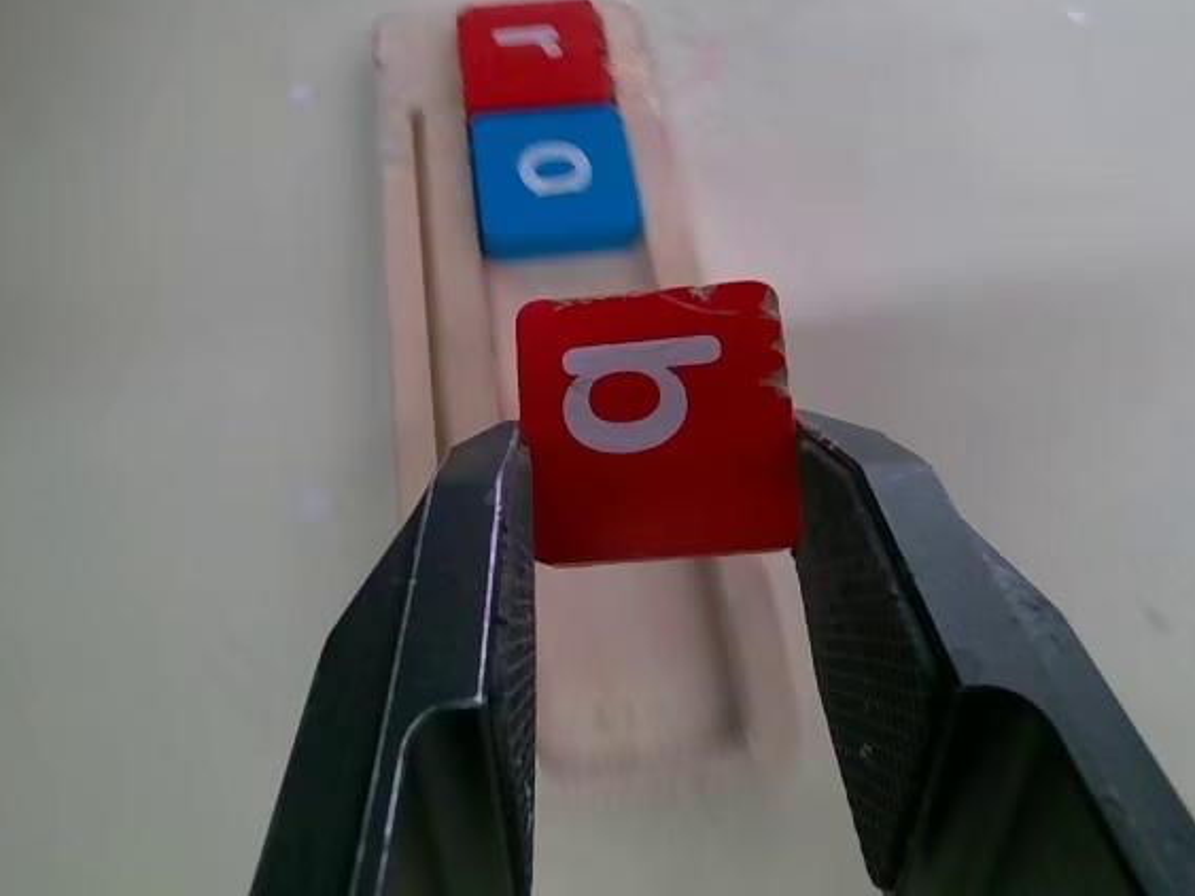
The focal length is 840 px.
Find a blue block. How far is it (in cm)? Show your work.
Position in the image: (557, 194)
Edges: (477, 189), (631, 173)
Span in pixels = sqrt((631 - 477)**2 + (189 - 173)**2) = 155 px
Real span ~ 3.2 cm
Depth = focal length * real span / span in pixels = 840 * 3.2 / 155 = 17.3 cm
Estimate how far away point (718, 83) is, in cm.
19.3
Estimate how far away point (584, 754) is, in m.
0.13
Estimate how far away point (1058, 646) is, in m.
0.06
